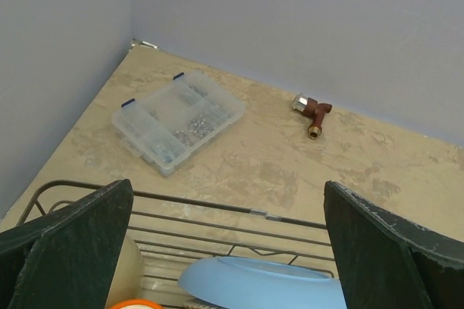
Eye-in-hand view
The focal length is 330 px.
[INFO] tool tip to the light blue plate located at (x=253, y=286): 17.4cm.
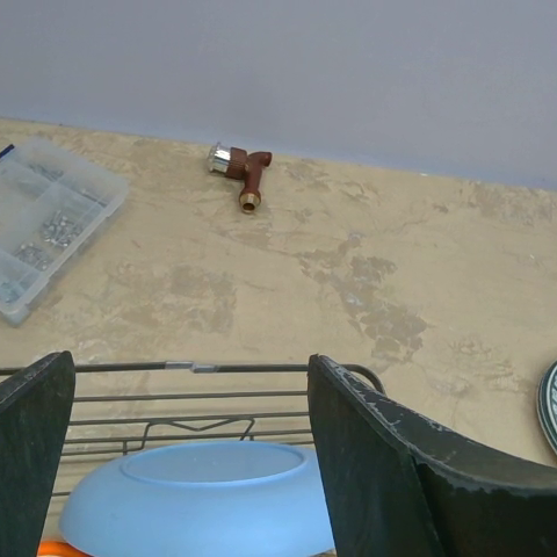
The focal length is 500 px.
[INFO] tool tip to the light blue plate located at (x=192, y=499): 13.9cm.
